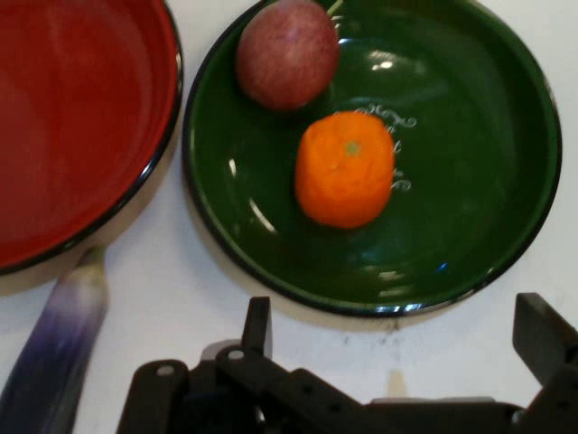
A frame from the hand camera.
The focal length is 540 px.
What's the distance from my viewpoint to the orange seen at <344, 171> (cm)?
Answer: 30.1 cm
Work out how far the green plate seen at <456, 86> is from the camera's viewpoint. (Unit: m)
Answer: 0.365 m
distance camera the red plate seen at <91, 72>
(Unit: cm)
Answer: 37.9 cm
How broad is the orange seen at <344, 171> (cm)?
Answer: 5.5 cm
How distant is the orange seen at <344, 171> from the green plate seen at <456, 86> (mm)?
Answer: 120 mm
